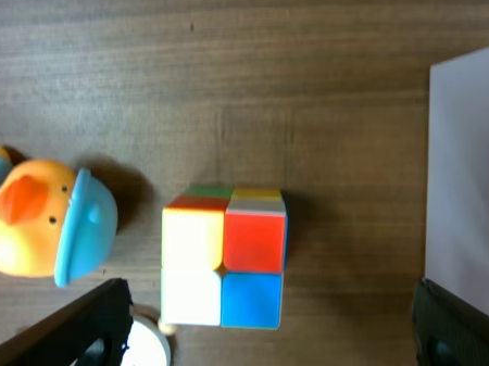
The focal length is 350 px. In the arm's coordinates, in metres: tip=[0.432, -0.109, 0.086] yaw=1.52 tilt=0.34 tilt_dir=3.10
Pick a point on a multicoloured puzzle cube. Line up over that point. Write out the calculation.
Multicoloured puzzle cube: pixel (223, 223)
Where the gripper would land: (271, 242)
Gap right in the picture ≈ -0.019 m
Gap up in the picture ≈ 0.007 m
Picture right, in the arm's axes = (cos(yaw), sin(yaw)) = (cos(1.52), sin(1.52)) = (0.051, 0.999)
Picture up, in the arm's axes = (-sin(yaw), cos(yaw)) = (-0.999, 0.051)
Move = gap right × picture right + gap up × picture up = -0.019 × (0.051, 0.999) + 0.007 × (-0.999, 0.051) = (-0.008, -0.019) m
Goal = tip + move = (0.432, -0.109) + (-0.008, -0.019) = (0.424, -0.128) m
Length of the move = √((-0.008)² + (-0.019)²) = 0.021 m
Lined up before moving (within 0.02 m)? 0.021 ≥ 0.02, so no
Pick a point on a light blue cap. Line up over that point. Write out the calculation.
Light blue cap: pixel (88, 234)
Where the gripper would land: (271, 242)
Gap right in the picture ≈ -0.081 m
Gap up in the picture ≈ -0.001 m
Picture right, in the arm's axes = (cos(yaw), sin(yaw)) = (cos(1.52), sin(1.52)) = (0.051, 0.999)
Picture up, in the arm's axes = (-sin(yaw), cos(yaw)) = (-0.999, 0.051)
Move = gap right × picture right + gap up × picture up = -0.081 × (0.051, 0.999) + (-0.001) × (-0.999, 0.051) = (-0.003, -0.081) m
Goal = tip + move = (0.432, -0.109) + (-0.003, -0.081) = (0.429, -0.190) m
Length of the move = √((-0.003)² + (-0.081)²) = 0.081 m
Lined up before moving (within 0.02 m)? 0.081 ≥ 0.02, so no
